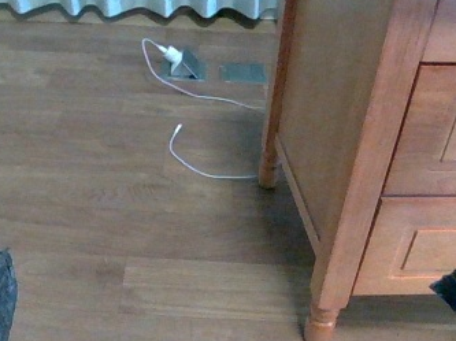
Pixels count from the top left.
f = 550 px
Are the gripper fingertips closer than 60 centimeters to the wooden nightstand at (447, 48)?
Answer:
yes
